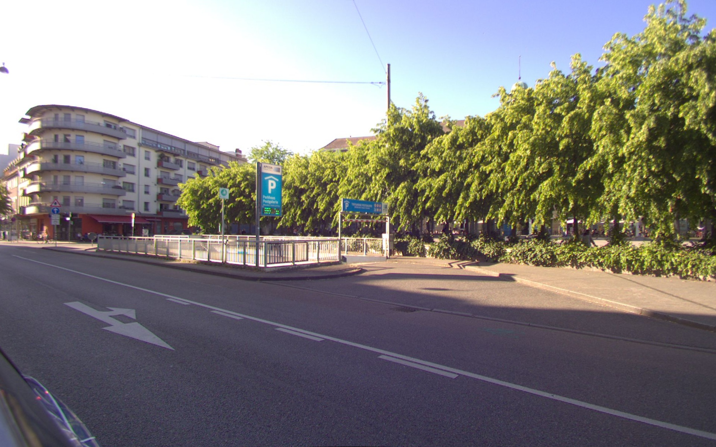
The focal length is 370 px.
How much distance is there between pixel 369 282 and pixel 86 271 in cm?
1119

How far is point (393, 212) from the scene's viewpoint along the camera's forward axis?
21090mm

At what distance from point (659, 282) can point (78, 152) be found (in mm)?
63760

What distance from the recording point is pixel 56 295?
8.76 meters

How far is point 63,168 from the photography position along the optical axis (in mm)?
50326

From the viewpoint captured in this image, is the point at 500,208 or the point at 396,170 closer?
the point at 500,208

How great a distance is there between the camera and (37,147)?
50.8 meters

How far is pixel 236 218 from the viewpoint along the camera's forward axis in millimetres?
34486

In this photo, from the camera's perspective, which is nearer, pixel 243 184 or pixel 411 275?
pixel 411 275

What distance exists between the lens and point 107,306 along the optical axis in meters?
7.45

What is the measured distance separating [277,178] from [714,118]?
13.4 metres

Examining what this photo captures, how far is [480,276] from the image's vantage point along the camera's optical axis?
40.9ft

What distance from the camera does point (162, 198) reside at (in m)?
63.9

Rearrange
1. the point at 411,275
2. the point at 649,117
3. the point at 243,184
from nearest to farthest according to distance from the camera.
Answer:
the point at 649,117 → the point at 411,275 → the point at 243,184

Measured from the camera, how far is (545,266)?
47.2 ft

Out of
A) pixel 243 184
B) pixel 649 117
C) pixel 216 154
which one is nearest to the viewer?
pixel 649 117

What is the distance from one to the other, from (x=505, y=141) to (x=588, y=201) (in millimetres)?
3990

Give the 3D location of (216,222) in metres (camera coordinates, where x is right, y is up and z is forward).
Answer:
(-12.45, -0.04, 34.05)

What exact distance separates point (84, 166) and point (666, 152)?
63128 millimetres

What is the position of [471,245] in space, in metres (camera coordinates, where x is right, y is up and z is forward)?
(5.55, -1.06, 17.27)

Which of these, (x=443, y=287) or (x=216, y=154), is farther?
(x=216, y=154)

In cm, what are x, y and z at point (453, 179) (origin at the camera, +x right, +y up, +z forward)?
(465, 192, 1714)

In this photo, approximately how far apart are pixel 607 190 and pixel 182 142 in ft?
234
